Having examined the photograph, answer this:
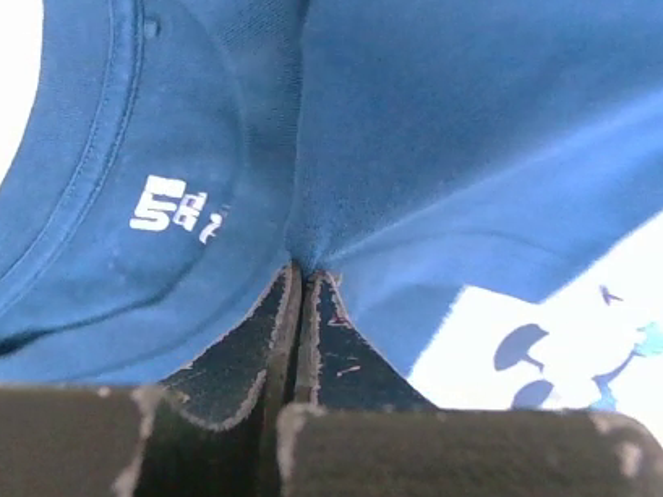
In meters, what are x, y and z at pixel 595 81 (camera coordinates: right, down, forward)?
(0.087, -0.055, 0.205)

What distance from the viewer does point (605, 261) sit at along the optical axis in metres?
0.255

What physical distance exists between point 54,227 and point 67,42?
0.062 m

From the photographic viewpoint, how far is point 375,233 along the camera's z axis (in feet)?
0.666

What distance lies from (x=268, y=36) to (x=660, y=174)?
0.505 ft

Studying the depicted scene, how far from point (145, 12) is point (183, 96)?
0.087ft

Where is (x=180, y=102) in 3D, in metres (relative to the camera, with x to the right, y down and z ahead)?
(-0.046, -0.044, 0.190)

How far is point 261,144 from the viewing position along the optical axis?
0.202m

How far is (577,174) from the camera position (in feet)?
0.737

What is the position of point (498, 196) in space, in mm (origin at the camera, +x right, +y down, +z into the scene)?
(59, -18, 222)

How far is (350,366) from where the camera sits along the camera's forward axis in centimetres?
8.9

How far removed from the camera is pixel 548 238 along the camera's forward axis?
0.242 m

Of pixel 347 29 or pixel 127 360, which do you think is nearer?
pixel 347 29

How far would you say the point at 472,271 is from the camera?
243 millimetres

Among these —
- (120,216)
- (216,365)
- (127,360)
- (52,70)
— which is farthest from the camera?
(127,360)

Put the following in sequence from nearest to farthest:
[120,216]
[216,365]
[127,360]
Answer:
[216,365] < [120,216] < [127,360]

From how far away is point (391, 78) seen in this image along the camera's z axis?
19.6cm

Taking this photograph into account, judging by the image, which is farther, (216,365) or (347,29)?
(347,29)

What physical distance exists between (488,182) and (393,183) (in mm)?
36

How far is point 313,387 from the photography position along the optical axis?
82mm

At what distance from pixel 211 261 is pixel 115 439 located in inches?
7.57

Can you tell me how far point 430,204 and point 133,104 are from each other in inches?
3.90

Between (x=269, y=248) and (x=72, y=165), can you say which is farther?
(x=269, y=248)
